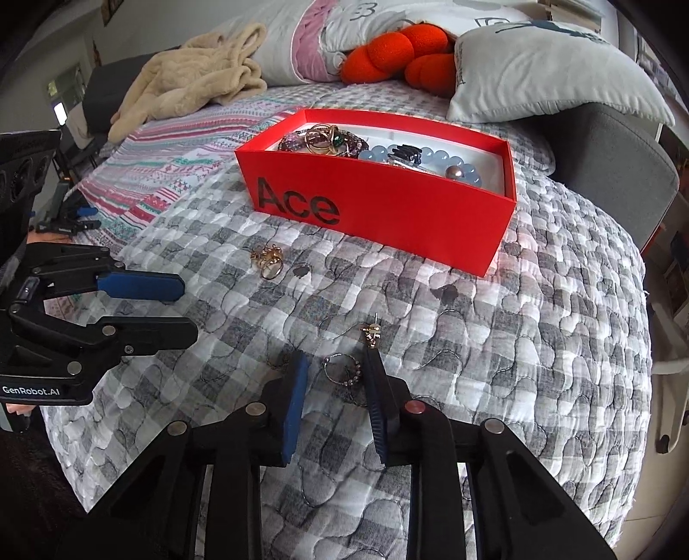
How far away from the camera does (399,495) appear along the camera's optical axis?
8.3 centimetres

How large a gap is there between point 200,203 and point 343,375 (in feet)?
0.70

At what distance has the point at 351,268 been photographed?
156 mm

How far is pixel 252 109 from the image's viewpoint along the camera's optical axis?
52.3 centimetres

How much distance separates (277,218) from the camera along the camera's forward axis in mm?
196

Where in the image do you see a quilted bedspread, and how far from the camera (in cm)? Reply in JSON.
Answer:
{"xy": [538, 345], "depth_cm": 11.5}

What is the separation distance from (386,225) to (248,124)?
52.3 centimetres

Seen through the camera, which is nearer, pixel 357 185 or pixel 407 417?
pixel 407 417

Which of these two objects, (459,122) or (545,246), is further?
(459,122)

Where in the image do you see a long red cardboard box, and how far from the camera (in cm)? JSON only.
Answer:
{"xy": [388, 207], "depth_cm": 14.3}

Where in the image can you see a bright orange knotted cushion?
(396, 54)

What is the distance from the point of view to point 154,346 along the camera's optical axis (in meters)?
0.10

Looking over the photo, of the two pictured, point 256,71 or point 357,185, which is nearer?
point 357,185

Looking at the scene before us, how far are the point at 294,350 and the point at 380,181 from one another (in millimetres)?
98

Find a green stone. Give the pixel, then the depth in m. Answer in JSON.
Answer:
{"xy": [338, 140], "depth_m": 0.175}

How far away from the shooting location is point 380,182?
0.13 metres

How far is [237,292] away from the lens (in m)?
0.15

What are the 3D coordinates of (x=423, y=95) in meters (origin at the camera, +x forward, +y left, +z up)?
(0.459, -0.197, 0.446)

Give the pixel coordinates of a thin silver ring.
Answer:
[345,374]

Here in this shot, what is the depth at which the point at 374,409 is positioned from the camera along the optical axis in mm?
86

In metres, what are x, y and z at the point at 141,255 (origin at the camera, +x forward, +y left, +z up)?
(0.186, 0.172, 0.032)

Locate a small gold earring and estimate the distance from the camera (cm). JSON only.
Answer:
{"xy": [371, 334], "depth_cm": 13.0}

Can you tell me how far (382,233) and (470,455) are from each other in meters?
0.13
